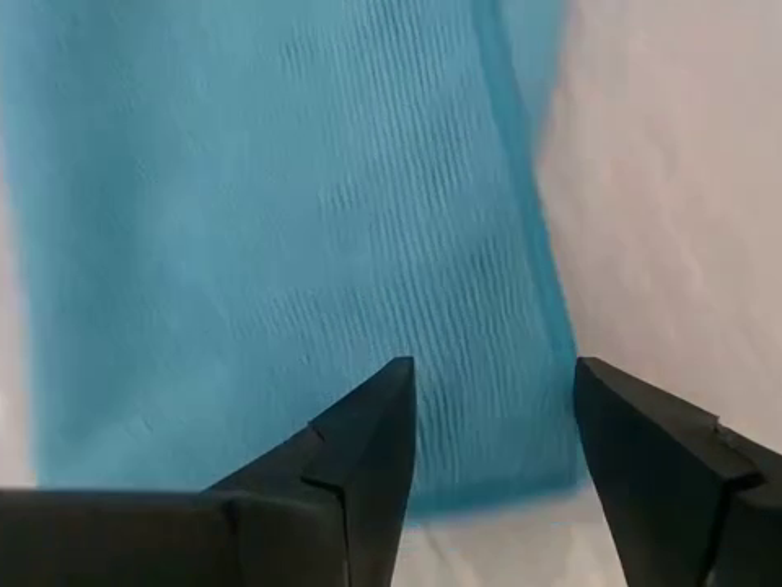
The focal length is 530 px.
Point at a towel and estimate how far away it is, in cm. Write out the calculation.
Location: (284, 229)
Endpoints: (19, 270), (548, 244)
Apparent span = sqrt((548 - 19)^2 + (270 - 244)^2) = 530 px
True span ≈ 14.7 cm
Distance from the camera = focal length * true span / apparent span = 530 * 14.7 / 530 = 14.7 cm
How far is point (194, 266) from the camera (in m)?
0.15
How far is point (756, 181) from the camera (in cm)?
13.5
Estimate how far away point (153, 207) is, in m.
0.15
